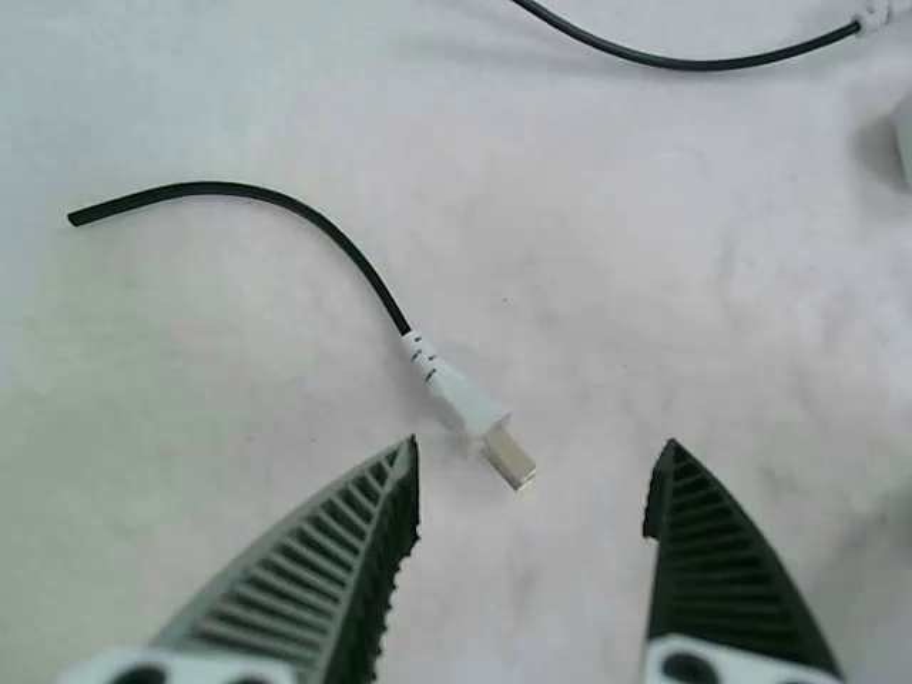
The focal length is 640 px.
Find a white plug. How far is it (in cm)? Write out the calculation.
Position in the image: (482, 416)
Opposite edges: (408, 333), (533, 474)
Apparent span = sqrt((533 - 408)^2 + (474 - 333)^2) = 188 px
Physical span: about 5.2 cm
Depth = focal length * physical span / apparent span = 640 * 5.2 / 188 = 17.7 cm
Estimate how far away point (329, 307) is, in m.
0.194
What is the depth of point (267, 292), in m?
0.196
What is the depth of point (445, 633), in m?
0.176
